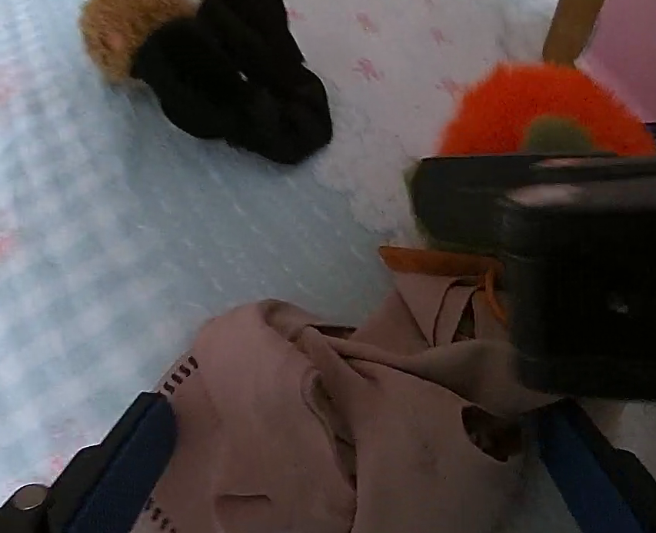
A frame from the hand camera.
Where along the depth axis is the point at [477, 381], counting from the camera? [centimeters] Leave out the unit. Answer: 10.3
The point at [477, 381] is how far from the point at [366, 489]? [centimeters] Leave out the unit. Answer: 3.6
How far away from the viewer does the point at [299, 462] sit? [centimeters] Leave out the unit. Answer: 9.6
If you measured from the camera, would the point at [151, 61] or the point at [50, 290] be closer? Answer: point at [50, 290]
What's the distance from my viewpoint to the point at [145, 31]? [centimeters] Leave out the unit. Answer: 15.5
Work out how far the point at [41, 210] is from the point at [50, 290]. [centimeters] Leave out the unit. Answer: 3.5
